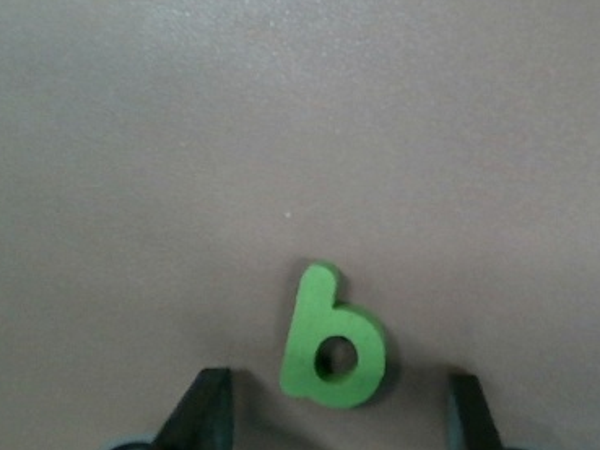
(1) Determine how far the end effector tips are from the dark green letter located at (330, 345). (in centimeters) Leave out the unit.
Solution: 1.9
